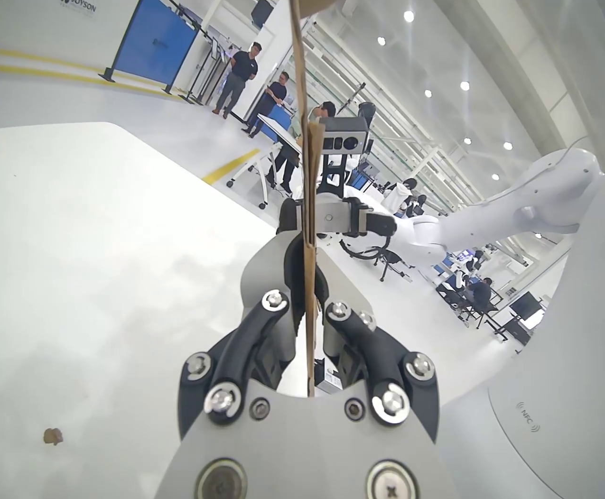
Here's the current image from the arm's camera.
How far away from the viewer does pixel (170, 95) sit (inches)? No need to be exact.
132 in.

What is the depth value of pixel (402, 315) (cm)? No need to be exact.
289 cm.

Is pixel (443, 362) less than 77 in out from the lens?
No.

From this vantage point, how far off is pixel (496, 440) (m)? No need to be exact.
0.27 m.

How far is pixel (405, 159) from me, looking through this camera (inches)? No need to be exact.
202 in.

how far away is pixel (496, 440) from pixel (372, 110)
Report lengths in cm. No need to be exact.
257 cm.

